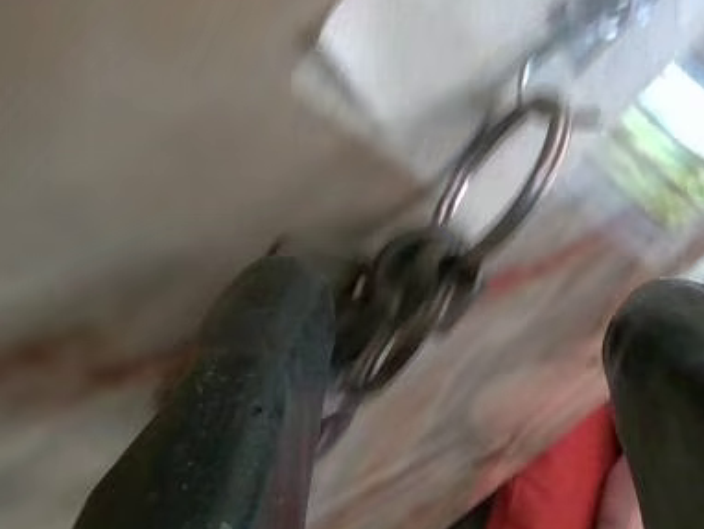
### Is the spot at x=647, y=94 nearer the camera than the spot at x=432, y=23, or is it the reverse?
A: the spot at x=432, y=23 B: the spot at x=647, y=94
A

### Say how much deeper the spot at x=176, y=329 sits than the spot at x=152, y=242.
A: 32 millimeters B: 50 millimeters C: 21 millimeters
C

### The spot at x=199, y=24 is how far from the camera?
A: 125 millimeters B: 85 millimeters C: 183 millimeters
B

